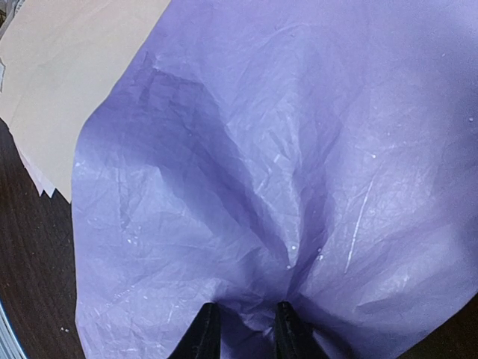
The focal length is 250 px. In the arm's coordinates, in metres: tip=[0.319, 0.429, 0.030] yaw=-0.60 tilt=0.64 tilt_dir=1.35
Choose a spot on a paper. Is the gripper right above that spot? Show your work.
Paper: pixel (279, 151)
Going straight down, the gripper lands at: (246, 313)
Offset right in the image ≈ 0.014 m
Offset up in the image ≈ 0.064 m
Image right, in the arm's axes = (cos(yaw), sin(yaw)) = (cos(-0.60), sin(-0.60)) = (0.825, -0.565)
Image up, in the arm's axes = (-sin(yaw), cos(yaw)) = (0.565, 0.825)
Move = offset right * image right + offset up * image up = 0.014 * (0.825, -0.565) + 0.064 * (0.565, 0.825) = (0.048, 0.045) m
Goal = tip + move = (0.319, 0.429) + (0.048, 0.045) = (0.367, 0.474) m
Length of the move = sqrt(0.048^2 + 0.045^2) = 0.066 m
Lined up (within 0.02 m)? 0.066 >= 0.02, so no
